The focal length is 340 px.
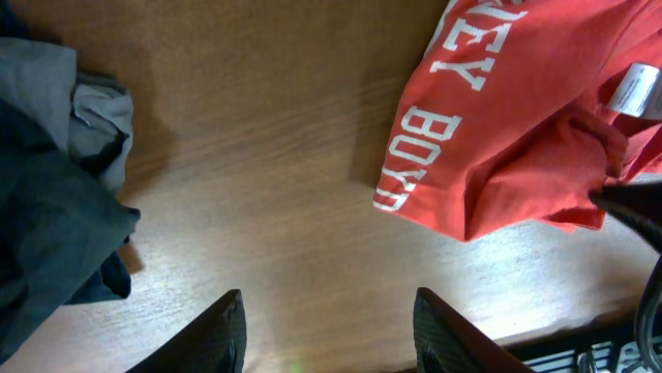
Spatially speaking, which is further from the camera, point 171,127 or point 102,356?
point 102,356

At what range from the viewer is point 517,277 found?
0.370 metres

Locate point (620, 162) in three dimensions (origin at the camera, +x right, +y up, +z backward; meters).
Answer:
(0.209, 0.018, -0.241)

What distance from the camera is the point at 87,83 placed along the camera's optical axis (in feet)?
0.761

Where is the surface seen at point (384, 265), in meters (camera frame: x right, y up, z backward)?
(0.053, -0.080, -0.343)

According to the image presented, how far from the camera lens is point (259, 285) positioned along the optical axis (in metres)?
0.337

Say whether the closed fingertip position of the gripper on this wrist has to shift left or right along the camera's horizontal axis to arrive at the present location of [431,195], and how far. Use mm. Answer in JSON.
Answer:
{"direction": "right", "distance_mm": 79}

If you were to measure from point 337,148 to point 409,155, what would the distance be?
61 millimetres

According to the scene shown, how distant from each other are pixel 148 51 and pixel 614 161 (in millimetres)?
347

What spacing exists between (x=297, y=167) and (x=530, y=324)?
13.76 inches

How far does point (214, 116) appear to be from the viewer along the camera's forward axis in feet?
0.862

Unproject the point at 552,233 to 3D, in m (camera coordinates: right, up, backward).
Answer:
(0.231, -0.049, -0.349)

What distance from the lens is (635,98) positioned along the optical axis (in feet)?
0.801

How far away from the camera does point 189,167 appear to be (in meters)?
0.278

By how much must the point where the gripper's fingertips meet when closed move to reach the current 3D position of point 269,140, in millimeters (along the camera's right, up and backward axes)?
(-50, 72, -180)

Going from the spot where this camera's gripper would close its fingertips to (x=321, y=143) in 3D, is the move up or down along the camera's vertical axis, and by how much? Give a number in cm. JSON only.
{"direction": "up", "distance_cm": 7.0}

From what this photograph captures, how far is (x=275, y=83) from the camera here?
0.257 metres

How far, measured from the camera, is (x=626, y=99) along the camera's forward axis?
0.245 m

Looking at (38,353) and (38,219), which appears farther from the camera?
(38,353)

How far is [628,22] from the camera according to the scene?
0.212 meters

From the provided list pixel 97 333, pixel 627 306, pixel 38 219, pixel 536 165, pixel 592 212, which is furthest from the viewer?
pixel 627 306

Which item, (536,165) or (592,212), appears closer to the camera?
(536,165)

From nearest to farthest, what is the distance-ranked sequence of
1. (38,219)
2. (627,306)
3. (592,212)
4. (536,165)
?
(38,219) → (536,165) → (592,212) → (627,306)

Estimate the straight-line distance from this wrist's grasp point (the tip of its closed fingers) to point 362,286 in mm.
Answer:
268

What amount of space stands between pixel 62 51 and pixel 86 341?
11.53 inches

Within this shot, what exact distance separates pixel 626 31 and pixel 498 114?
93 mm
